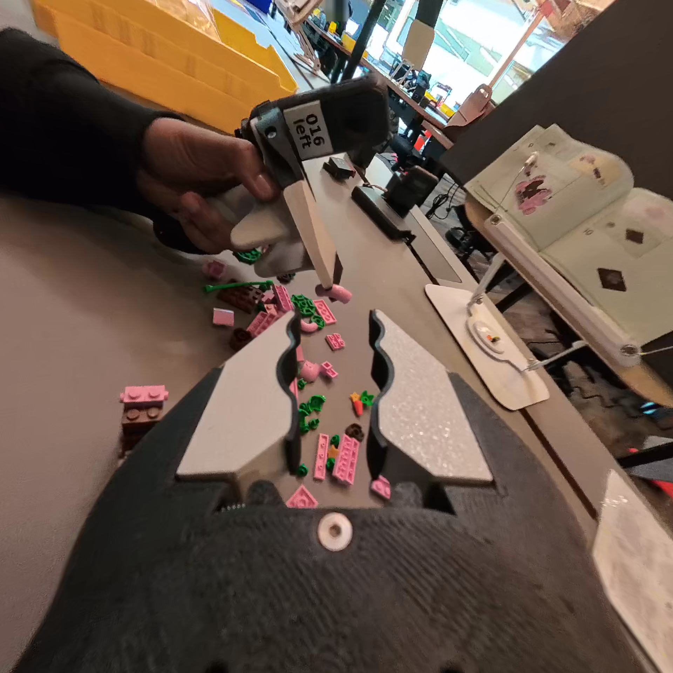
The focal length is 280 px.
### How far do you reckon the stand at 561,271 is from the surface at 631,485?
Roughly 35.8cm in a straight line.

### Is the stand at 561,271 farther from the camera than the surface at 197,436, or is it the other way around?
That's the stand at 561,271.

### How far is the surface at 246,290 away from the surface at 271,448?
Somewhere around 22.1cm.

